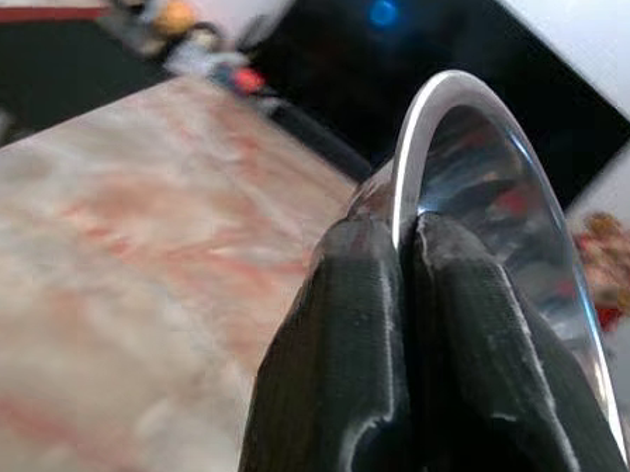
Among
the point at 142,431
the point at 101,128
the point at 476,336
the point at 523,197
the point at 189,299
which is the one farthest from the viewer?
the point at 101,128

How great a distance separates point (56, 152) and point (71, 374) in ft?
0.718

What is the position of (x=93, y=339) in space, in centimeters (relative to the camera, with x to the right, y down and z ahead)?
(-11.2, 5.2, 30.0)

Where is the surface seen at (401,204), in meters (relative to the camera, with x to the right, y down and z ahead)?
(0.015, -0.005, 0.098)

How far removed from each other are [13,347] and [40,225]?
10.4cm

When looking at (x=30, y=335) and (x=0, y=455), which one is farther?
(x=30, y=335)

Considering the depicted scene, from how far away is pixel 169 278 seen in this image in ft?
1.273

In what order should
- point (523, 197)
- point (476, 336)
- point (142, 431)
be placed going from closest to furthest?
point (476, 336), point (523, 197), point (142, 431)

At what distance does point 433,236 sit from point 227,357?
28.8cm

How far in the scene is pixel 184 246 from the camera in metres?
0.437

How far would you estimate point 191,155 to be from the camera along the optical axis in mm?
608

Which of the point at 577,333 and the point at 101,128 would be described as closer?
the point at 577,333

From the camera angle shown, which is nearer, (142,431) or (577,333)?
(577,333)

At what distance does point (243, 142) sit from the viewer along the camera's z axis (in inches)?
30.88

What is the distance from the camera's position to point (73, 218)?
0.378 m

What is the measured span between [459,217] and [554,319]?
5.6 centimetres

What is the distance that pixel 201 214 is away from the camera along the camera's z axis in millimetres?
501

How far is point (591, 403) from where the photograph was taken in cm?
6.3

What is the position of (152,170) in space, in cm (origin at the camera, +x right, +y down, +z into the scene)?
(-14.4, -5.9, 51.2)

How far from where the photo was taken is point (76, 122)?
0.494 meters

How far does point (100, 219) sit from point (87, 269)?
0.061m

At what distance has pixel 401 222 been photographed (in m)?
0.096
